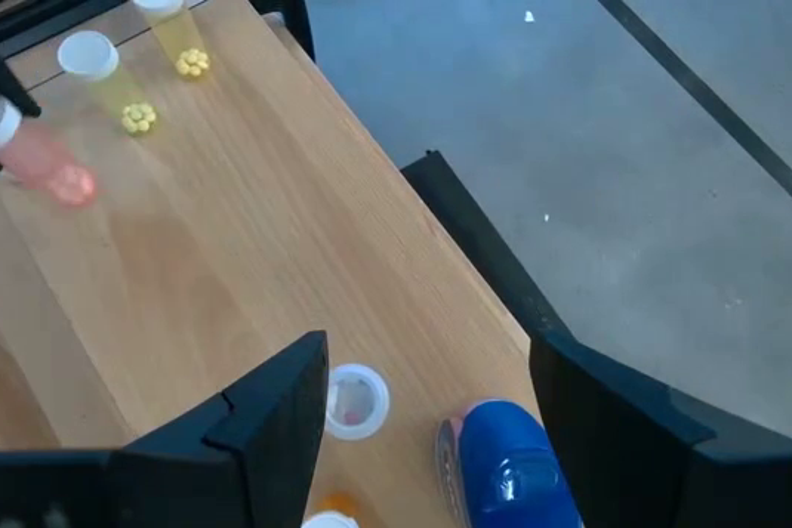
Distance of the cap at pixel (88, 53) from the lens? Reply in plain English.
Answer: The cap at pixel (88, 53) has a depth from the camera of 23.7 centimeters.
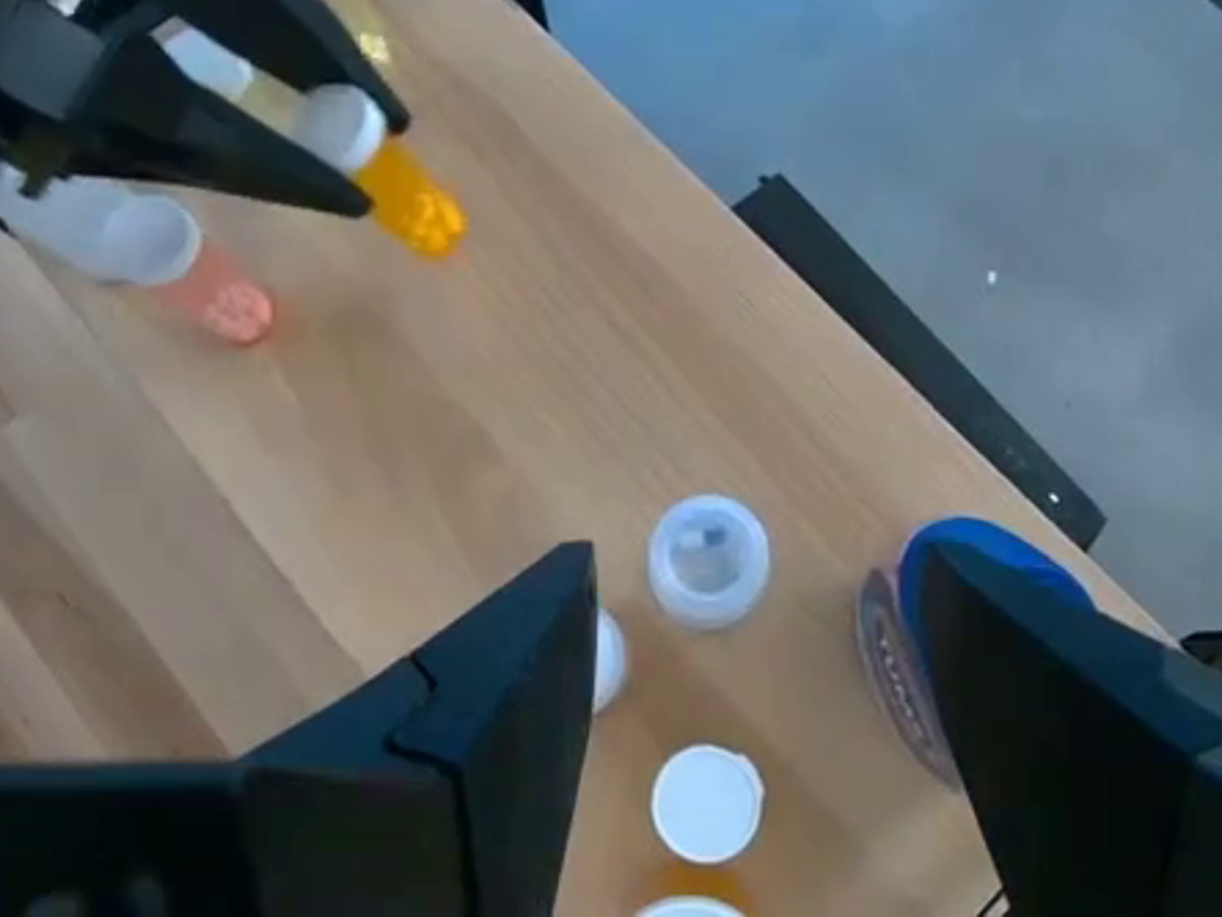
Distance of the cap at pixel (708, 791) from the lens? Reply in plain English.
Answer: The cap at pixel (708, 791) has a depth from the camera of 21.3 centimeters.
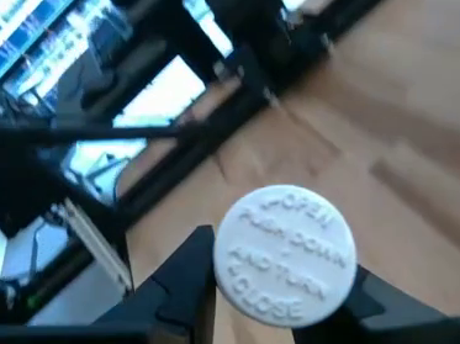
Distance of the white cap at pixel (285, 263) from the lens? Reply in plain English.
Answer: The white cap at pixel (285, 263) has a depth from the camera of 6.6 centimeters.
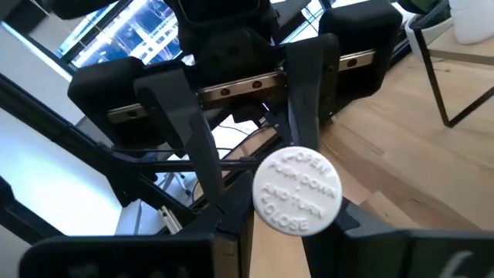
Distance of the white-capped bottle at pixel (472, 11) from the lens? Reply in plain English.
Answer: The white-capped bottle at pixel (472, 11) has a depth from the camera of 25.0 centimeters.
